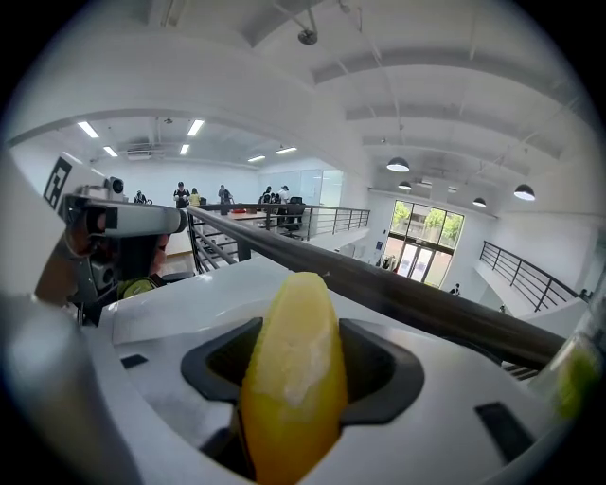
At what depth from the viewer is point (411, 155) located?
387.7cm

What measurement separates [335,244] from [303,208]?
1648 mm

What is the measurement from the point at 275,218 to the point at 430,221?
679.4 cm

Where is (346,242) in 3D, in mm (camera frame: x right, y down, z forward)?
(1547, -182, 4982)

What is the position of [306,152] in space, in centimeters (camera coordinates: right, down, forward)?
(8.0, -209.1, 281.0)

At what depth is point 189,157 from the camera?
4316 mm

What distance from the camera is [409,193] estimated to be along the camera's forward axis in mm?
5280

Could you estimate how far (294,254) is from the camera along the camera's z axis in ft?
1.261

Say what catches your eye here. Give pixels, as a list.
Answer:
- yellow corn cob [288,379]

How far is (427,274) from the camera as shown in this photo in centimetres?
546.8

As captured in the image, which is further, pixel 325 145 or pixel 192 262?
pixel 325 145

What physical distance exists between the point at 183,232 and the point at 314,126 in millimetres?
3097

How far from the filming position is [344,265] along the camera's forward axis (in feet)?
0.997

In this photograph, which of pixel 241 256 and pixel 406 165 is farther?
pixel 406 165

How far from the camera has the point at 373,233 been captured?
6.902 m

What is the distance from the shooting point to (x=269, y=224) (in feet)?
8.388

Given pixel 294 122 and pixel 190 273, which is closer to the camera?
pixel 190 273

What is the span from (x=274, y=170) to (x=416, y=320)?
6.618 meters
